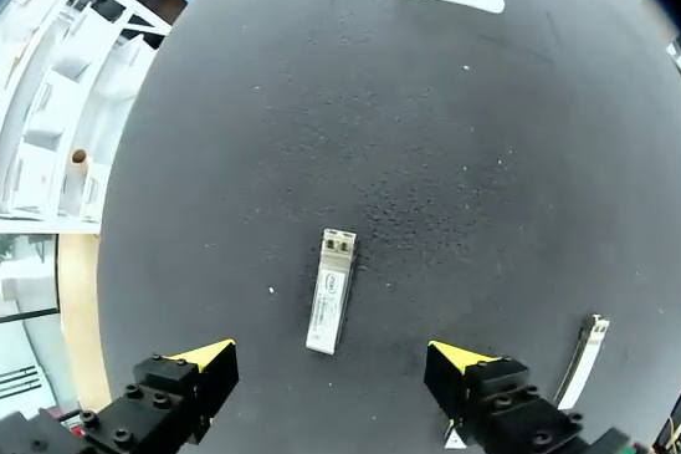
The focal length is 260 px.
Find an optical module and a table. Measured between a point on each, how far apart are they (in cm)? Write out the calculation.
Optical module: pixel (331, 274), depth ≈ 11.6 cm
Table: pixel (480, 171), depth ≈ 10.5 cm
Offset across the image ≈ 8.5 cm
Depth offset = 11.6 - 10.5 = 1.1 cm
Distance = √(offset across the image² + depth offset²) = √(8.5² + 1.1²) = 8.6 cm
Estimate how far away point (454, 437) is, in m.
0.102
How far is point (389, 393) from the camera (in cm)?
11.6
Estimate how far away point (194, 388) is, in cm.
6.8
